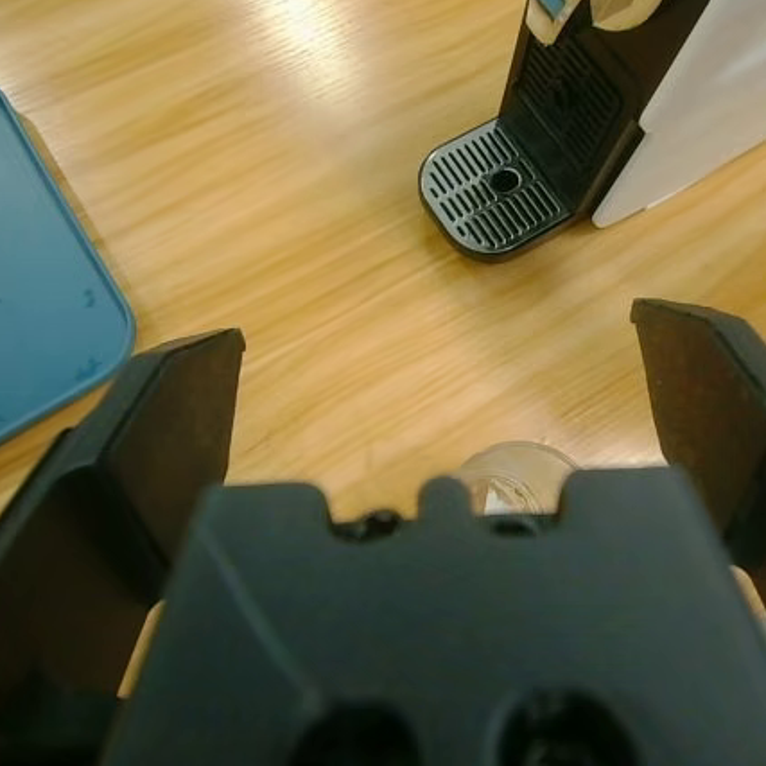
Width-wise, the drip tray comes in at 0.085 m.
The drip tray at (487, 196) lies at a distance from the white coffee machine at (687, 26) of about 0.146 m.
